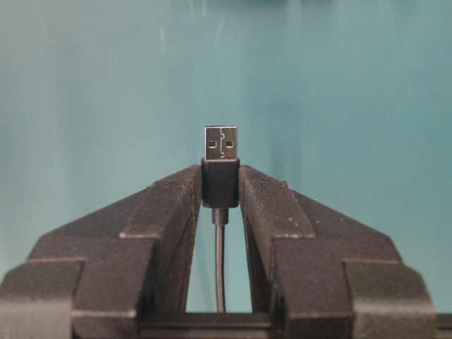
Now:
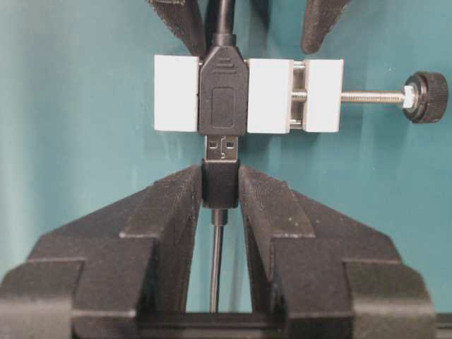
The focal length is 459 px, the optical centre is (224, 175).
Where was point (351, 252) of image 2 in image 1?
on the gripper
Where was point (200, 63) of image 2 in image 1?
out of view
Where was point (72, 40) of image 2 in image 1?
out of view
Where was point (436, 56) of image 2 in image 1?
out of view
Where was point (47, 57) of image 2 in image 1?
out of view
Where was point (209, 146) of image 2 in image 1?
moved
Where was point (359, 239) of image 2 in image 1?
on the gripper
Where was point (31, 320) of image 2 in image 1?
on the gripper
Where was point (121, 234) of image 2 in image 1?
on the gripper
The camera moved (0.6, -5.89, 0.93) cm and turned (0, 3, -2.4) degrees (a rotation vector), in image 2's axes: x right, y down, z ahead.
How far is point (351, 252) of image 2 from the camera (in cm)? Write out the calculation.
Same point in image 1: it moves with the camera, so can't triangulate
Depth by eye ≈ 7.8 cm
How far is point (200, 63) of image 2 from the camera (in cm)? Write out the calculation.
Same point in image 1: out of view, so can't triangulate
Depth by eye ≈ 16.9 cm
